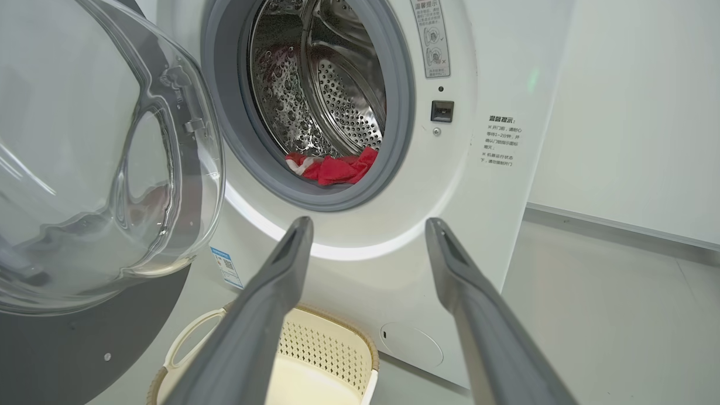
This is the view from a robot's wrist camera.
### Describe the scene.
A white front-loading washing machine stands with its clear round door open, showing red and white fabric inside the metal drum. A cream basket sits on the floor below it, and two grey gripper fingers reach in from the bottom of the view. The floor is pale grey and there is a white surface to the right.

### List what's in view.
Washing machine, open door, red and white fabric, cream basket, gripper fingers, floor, labels.

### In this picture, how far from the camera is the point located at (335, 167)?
46.0 cm.

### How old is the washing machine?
Can't tell from the photo.

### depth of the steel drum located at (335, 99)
71.6 cm.

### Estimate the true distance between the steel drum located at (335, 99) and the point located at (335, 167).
32.7 cm.

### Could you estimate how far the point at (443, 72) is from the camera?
26.3 cm.

